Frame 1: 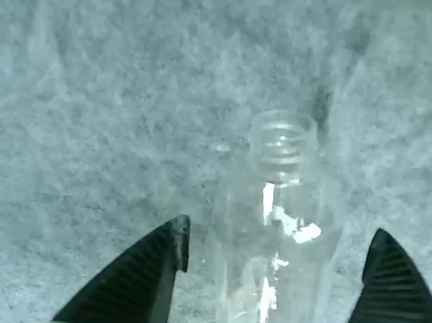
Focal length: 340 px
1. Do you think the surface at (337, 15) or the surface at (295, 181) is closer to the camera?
The surface at (337, 15)
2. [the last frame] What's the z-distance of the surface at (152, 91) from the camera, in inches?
4 inches
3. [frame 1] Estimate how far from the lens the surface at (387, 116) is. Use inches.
4 inches
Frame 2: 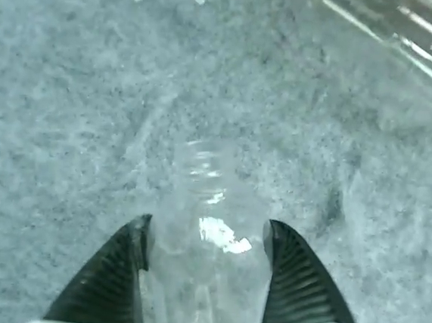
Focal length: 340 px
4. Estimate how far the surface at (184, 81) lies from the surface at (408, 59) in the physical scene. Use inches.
4 inches
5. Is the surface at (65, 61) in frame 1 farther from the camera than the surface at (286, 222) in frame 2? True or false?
False
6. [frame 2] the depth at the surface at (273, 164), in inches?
6 inches
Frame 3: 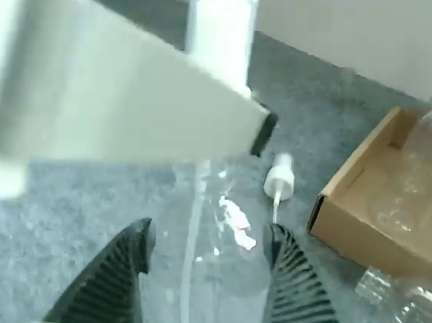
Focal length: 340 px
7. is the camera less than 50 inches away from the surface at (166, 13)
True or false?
True
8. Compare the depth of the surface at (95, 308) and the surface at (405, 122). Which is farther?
The surface at (405, 122)
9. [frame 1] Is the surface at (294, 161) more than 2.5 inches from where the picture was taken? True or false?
True
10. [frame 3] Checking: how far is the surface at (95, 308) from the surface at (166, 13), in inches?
22 inches
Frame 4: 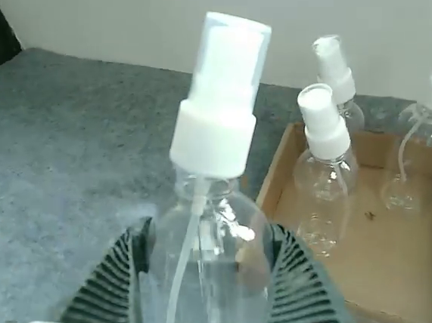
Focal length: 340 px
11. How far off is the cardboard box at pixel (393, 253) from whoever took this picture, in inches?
10 inches
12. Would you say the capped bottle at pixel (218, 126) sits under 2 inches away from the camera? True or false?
False
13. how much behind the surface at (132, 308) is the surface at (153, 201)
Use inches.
10 inches
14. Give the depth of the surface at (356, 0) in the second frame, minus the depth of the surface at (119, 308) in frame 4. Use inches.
3 inches
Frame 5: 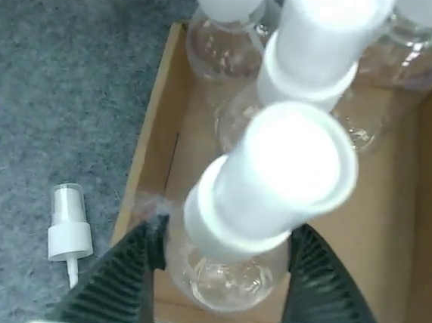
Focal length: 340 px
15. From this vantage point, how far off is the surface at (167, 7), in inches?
10 inches
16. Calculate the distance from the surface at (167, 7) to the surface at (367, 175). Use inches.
7 inches
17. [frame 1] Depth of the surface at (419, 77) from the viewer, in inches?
4 inches
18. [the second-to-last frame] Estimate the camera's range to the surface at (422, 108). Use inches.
8 inches
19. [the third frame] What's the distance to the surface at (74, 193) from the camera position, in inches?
11 inches
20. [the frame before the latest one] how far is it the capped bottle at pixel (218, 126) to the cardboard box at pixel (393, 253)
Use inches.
9 inches
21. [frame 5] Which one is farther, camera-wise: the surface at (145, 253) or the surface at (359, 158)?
The surface at (359, 158)
